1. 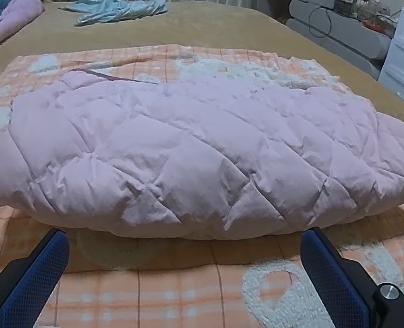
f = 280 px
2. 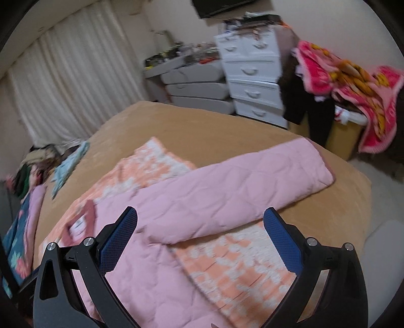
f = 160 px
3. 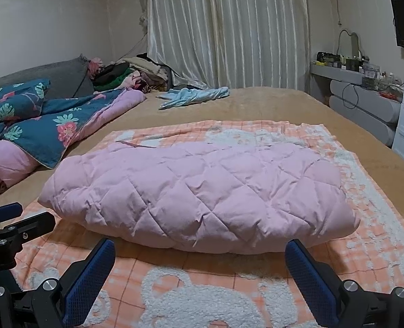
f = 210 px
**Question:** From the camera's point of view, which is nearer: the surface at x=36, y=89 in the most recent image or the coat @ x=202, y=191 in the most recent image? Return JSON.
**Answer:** {"estimate": "coat @ x=202, y=191 in the most recent image"}

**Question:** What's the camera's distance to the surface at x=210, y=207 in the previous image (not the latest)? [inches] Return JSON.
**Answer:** {"estimate_in": 11.3}

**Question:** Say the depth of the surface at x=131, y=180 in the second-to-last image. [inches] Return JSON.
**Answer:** {"estimate_in": 19.3}

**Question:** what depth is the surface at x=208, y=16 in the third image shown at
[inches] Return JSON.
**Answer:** {"estimate_in": 91.8}

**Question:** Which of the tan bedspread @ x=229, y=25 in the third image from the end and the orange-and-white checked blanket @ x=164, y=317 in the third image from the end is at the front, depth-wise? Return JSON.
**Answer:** {"estimate": "orange-and-white checked blanket"}

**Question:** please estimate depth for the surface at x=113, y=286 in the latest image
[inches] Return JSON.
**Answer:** {"estimate_in": 10.7}

